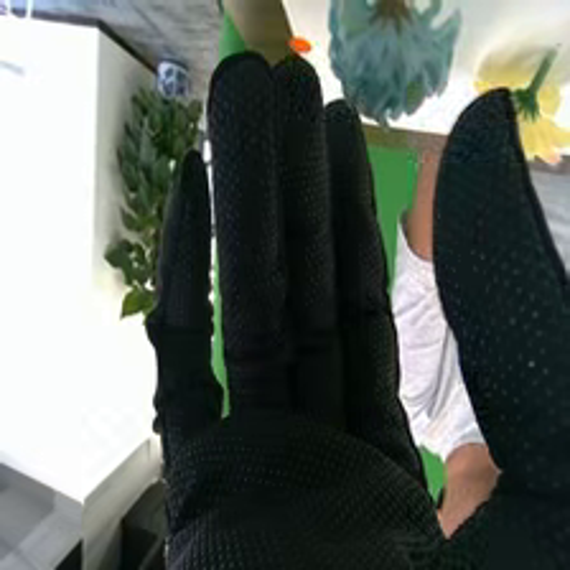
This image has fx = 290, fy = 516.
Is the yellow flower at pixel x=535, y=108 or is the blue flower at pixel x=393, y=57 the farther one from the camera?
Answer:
the yellow flower
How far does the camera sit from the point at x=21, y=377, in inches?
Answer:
approx. 89.2 inches
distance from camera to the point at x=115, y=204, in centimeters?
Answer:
approx. 217.0 centimeters
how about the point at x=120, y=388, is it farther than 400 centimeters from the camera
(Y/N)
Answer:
N
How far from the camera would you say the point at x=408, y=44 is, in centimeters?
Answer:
approx. 8.6 centimeters
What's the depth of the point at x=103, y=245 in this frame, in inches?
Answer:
approx. 83.6 inches
